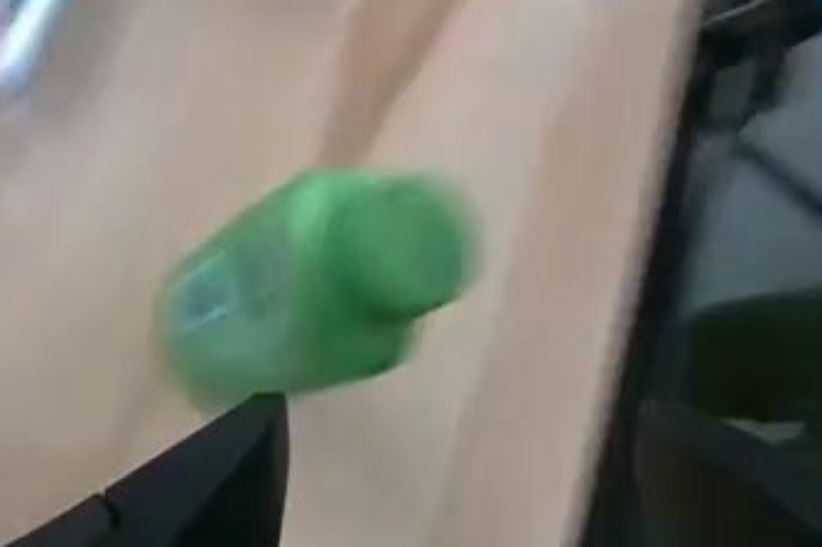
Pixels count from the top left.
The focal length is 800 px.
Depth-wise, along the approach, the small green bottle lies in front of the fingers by 28 mm.
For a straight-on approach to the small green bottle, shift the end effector 23 mm to the left and 12 mm up.
